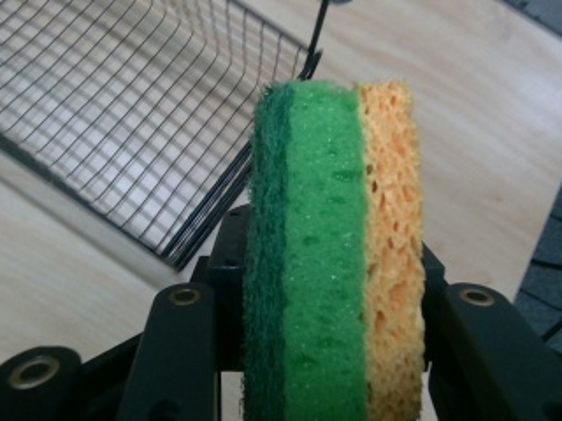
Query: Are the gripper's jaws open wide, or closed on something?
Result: Closed on something.
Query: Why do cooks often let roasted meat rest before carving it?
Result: Resting helps the meat hold on to its juices when it is cut.
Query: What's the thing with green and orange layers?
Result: A cleaning sponge.
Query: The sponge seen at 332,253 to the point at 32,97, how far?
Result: 28.4 centimeters.
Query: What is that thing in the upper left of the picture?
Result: It's a black wire mesh basket.
